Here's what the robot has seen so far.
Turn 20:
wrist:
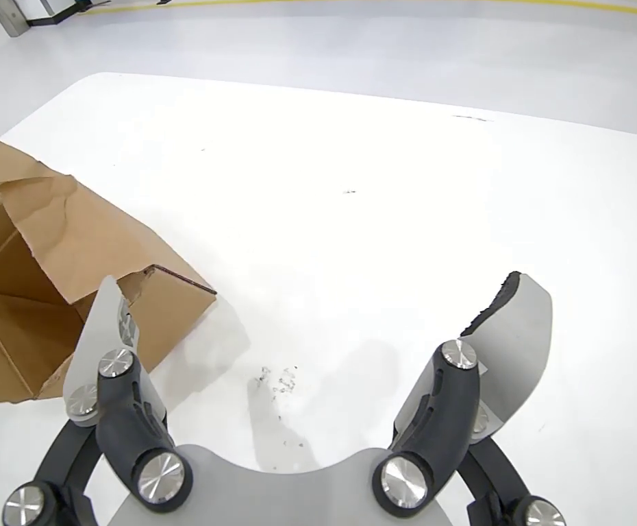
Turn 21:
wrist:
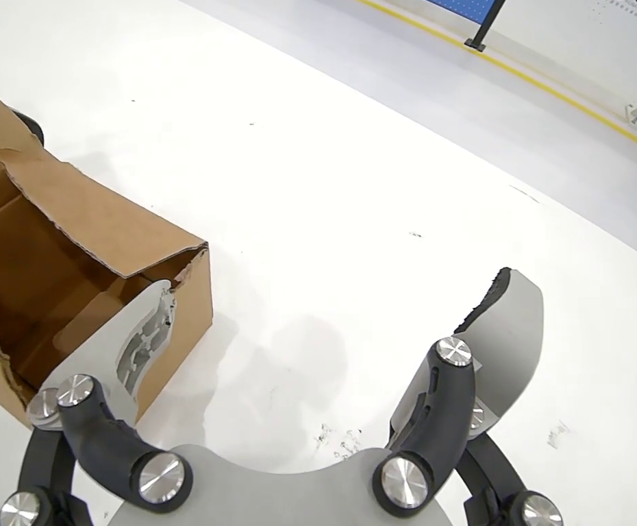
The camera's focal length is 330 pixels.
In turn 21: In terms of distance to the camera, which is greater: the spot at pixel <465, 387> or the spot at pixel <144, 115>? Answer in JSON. {"value": "spot at pixel <144, 115>"}
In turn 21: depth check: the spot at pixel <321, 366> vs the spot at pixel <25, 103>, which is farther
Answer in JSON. {"value": "spot at pixel <25, 103>"}
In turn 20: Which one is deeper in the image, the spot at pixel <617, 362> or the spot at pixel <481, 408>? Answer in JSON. {"value": "spot at pixel <617, 362>"}
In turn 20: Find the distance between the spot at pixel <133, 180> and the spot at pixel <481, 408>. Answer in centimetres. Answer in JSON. {"value_cm": 37.4}
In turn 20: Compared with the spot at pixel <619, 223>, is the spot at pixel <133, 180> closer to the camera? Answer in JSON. {"value": false}
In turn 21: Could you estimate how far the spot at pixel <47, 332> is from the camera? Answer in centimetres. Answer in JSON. {"value_cm": 16.4}
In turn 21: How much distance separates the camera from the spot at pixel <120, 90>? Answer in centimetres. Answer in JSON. {"value_cm": 28.9}
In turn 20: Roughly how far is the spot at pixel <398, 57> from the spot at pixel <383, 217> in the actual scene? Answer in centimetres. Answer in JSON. {"value_cm": 177.3}
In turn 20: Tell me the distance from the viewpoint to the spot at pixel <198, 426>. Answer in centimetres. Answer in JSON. {"value_cm": 19.3}
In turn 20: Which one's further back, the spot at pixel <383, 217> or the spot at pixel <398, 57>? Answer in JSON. {"value": "spot at pixel <398, 57>"}
